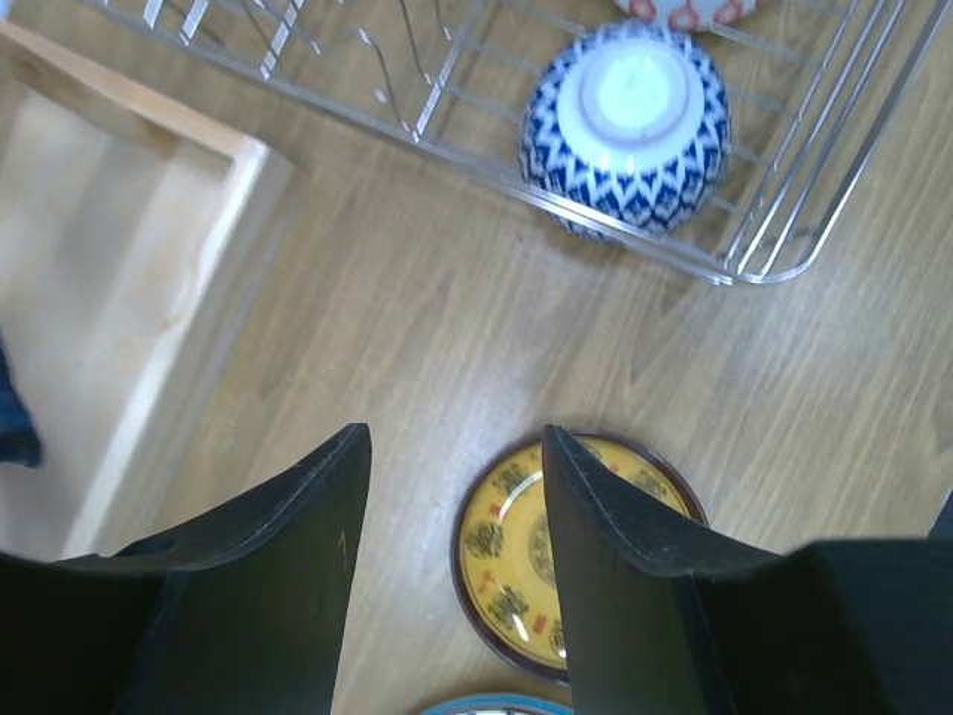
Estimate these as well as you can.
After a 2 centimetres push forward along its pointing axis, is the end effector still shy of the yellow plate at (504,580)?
yes
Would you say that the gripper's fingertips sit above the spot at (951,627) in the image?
yes
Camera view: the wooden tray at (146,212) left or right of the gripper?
left
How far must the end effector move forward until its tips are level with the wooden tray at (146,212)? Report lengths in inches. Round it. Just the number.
10
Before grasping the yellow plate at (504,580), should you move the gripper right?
yes
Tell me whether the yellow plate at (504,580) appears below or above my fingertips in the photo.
below
